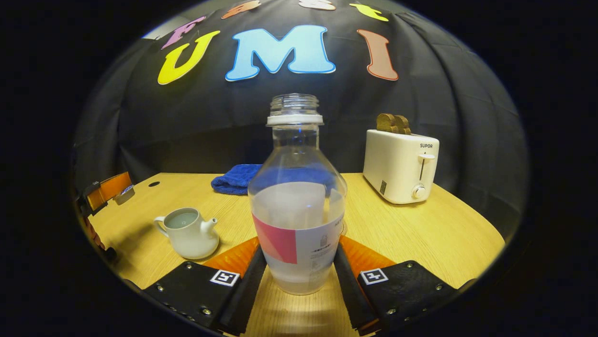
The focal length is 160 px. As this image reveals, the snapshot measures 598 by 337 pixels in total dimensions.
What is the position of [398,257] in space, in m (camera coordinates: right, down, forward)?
(0.126, 0.125, 0.127)

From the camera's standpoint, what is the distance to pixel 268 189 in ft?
0.239

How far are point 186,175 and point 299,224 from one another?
1.911ft

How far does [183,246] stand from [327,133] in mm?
435

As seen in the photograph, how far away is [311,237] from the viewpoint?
0.230 ft

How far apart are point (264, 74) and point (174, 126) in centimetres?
37.9

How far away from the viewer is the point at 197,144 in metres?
0.423

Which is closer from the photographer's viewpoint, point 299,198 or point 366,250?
point 299,198

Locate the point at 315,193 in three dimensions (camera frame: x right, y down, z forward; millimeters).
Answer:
(8, 13, 71)

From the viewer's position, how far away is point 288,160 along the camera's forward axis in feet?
0.247

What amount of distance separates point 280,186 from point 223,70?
505 mm

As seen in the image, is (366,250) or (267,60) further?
(267,60)

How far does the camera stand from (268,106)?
0.389 metres

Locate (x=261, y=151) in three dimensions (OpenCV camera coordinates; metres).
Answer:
(-0.111, -0.058, 0.439)

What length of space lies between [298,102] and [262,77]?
408mm

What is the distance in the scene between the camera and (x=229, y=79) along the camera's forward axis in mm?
350

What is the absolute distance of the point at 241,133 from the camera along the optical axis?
415 millimetres

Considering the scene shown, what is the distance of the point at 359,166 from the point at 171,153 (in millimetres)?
698

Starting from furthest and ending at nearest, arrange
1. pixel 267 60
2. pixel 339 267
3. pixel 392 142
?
pixel 267 60 > pixel 392 142 > pixel 339 267

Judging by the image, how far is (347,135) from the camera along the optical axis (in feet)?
1.398

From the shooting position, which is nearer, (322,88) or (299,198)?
(299,198)

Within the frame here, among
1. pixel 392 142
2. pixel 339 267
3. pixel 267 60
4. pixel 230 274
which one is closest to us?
pixel 230 274

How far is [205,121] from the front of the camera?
0.393 meters
